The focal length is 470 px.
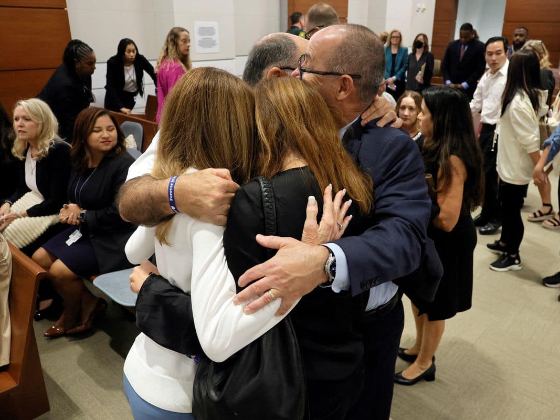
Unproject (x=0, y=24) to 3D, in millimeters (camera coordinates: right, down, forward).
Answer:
(-3128, -2072, 5165)

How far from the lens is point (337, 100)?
136 centimetres

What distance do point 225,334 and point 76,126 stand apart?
2.38 m

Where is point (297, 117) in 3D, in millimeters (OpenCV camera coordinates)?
(39, -209, 1059)

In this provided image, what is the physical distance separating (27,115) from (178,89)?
244 cm

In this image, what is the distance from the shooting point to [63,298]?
286 centimetres

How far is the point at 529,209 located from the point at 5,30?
6.10m

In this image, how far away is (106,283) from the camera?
8.15 feet

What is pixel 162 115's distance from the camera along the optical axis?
3.67 feet

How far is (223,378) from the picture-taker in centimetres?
102

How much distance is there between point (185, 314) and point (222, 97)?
50 centimetres

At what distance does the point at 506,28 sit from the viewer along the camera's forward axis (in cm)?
1051

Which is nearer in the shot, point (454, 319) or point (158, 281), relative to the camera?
point (158, 281)

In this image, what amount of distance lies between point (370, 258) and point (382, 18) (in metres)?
9.71

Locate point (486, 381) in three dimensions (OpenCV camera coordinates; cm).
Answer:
(110, 92, 251)

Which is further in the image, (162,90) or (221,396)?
(162,90)

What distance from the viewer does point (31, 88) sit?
18.2ft

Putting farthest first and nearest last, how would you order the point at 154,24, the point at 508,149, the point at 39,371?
the point at 154,24 → the point at 508,149 → the point at 39,371

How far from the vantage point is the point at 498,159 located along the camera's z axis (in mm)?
3784

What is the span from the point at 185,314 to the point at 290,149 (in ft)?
1.48

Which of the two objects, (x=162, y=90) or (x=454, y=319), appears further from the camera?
(x=162, y=90)

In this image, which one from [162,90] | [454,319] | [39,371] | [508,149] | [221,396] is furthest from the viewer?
[162,90]

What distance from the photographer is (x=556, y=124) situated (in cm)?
425
